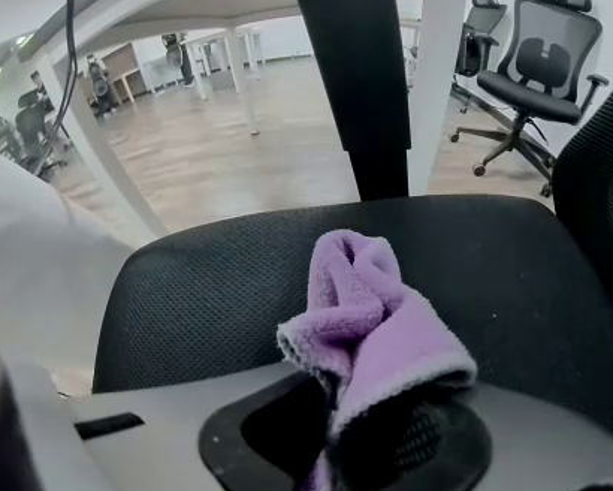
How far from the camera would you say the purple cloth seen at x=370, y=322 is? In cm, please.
About 9.2 cm.

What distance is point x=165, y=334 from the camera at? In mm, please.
About 132 mm.

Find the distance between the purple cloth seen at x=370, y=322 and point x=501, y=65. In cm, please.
About 166.4 cm.

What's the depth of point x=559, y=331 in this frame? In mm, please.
About 87 mm.

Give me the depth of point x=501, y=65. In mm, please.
About 782 mm.

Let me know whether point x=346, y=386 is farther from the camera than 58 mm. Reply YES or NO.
YES.

